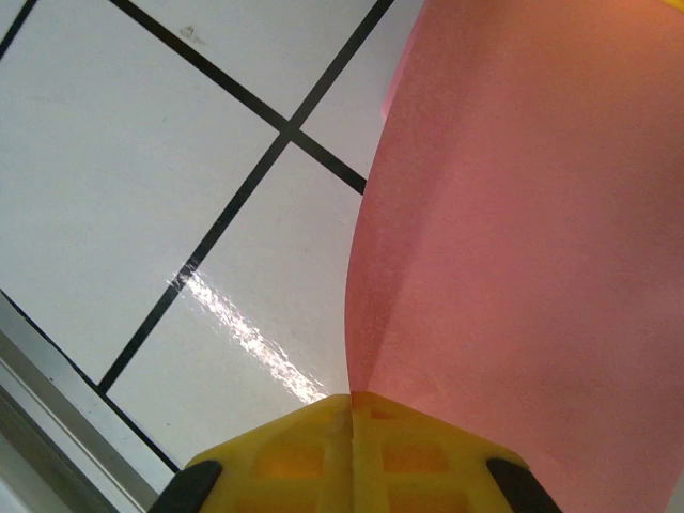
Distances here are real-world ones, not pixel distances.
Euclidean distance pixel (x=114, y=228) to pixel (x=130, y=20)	6.5 centimeters
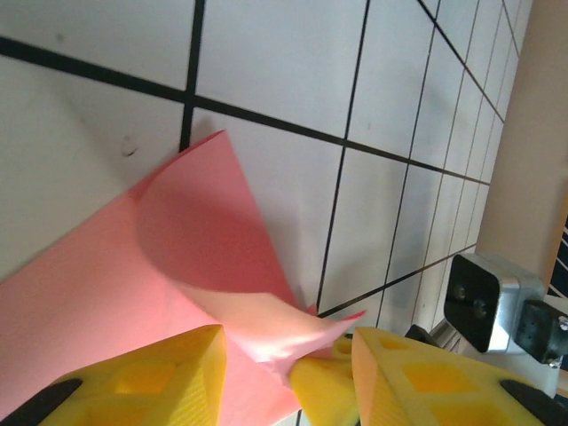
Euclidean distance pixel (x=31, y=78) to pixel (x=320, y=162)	12.2 centimeters
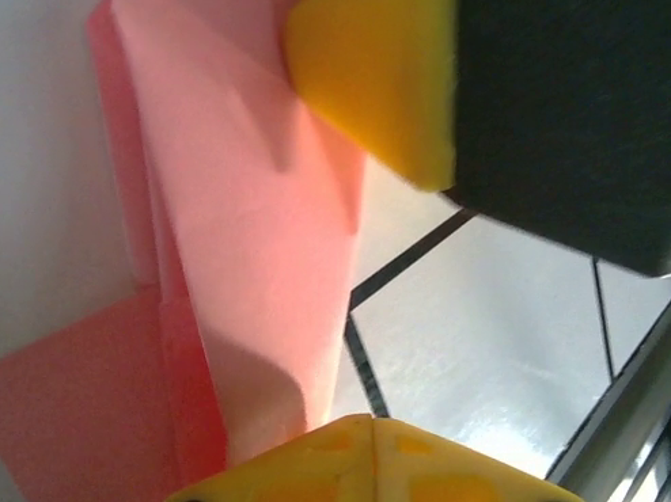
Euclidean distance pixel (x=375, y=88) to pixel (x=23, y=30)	4.8 centimeters
